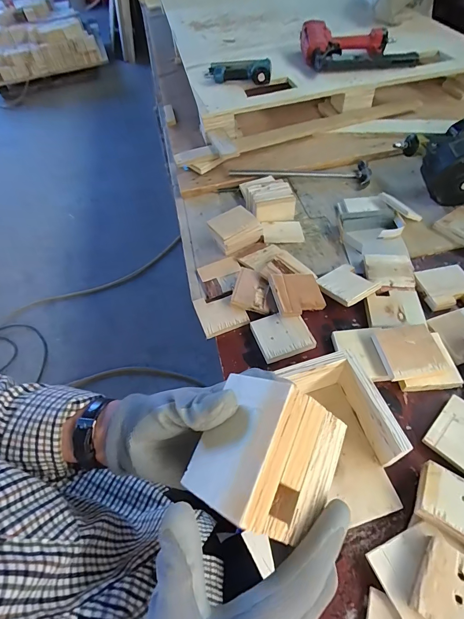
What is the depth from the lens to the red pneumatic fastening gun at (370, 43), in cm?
100.4
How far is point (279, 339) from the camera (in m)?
0.566
